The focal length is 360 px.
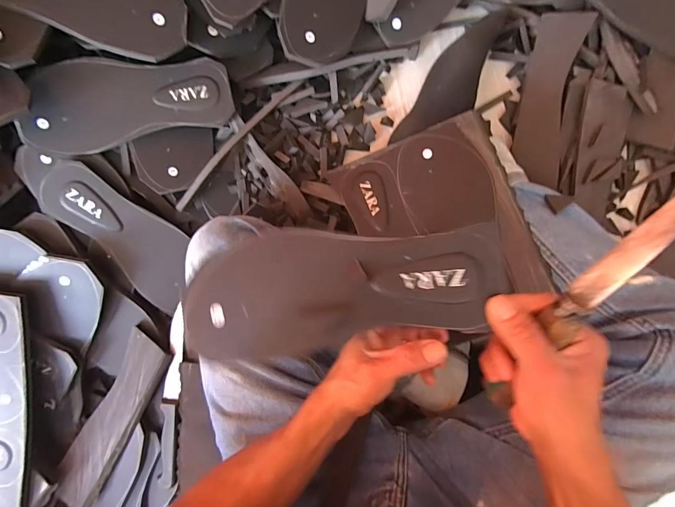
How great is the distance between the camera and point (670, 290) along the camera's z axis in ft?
1.192

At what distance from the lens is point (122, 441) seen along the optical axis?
19.14 inches

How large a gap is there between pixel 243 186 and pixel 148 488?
17.52 inches

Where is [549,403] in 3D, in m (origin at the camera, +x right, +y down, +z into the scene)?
(0.140, 0.099, 0.237)

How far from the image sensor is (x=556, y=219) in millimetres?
412

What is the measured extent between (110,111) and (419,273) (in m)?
0.431

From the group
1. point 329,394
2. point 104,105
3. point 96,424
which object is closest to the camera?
point 329,394

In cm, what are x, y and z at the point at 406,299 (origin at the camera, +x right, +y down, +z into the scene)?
(5.4, 3.6, 28.0)

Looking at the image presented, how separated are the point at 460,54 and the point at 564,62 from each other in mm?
135

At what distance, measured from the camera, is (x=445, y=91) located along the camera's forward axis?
1.489 feet

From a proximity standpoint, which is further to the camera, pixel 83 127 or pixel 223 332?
pixel 83 127

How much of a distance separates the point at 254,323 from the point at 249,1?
0.381 m

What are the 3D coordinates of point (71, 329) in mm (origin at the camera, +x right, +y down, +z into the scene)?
(-349, 99, 464)

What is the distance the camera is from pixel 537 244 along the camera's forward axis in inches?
15.95

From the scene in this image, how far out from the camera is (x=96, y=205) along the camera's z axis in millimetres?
454

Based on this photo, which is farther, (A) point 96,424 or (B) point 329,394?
(A) point 96,424

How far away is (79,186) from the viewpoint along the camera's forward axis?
44.3 centimetres

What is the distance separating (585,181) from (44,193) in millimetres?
684

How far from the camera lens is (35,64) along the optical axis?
394mm

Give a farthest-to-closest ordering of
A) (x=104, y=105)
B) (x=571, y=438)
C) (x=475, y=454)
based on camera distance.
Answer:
(x=104, y=105)
(x=475, y=454)
(x=571, y=438)

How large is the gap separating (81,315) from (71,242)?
0.096 meters

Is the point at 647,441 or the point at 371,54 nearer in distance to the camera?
the point at 647,441

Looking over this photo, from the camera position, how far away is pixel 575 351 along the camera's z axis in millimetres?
241
